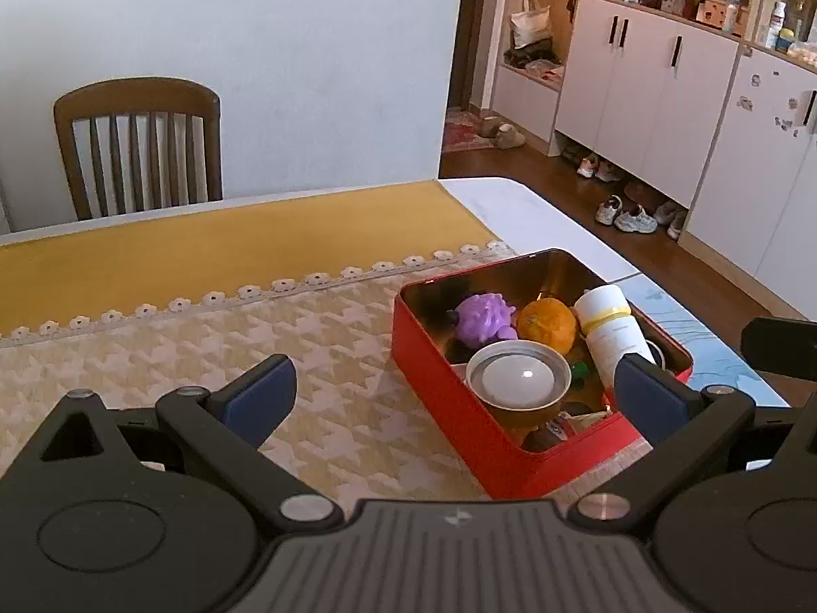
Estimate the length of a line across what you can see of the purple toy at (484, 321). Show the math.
Physical span: about 4.7 cm
Edges: (455, 324), (513, 319)
Apparent span = sqrt((513 - 455)^2 + (324 - 319)^2) = 58 px
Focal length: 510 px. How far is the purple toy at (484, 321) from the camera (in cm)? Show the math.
Depth = focal length * physical span / apparent span = 510 * 4.7 / 58 = 41.3 cm
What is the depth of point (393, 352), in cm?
41.2
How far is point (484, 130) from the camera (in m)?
2.993
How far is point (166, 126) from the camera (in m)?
0.993
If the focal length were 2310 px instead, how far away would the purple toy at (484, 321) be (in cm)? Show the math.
Depth = focal length * physical span / apparent span = 2310 * 4.7 / 58 = 187.2 cm
